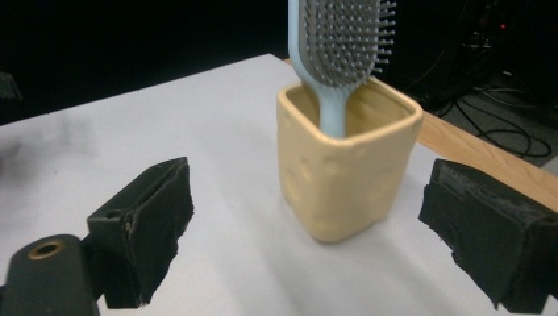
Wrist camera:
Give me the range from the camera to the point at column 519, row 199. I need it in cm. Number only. 6.6
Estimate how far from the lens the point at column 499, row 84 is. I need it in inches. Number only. 66.9
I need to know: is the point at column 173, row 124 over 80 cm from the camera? No.
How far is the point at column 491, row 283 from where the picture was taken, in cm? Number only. 6.8
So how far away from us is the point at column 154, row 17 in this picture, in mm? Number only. 644
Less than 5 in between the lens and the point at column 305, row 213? No.
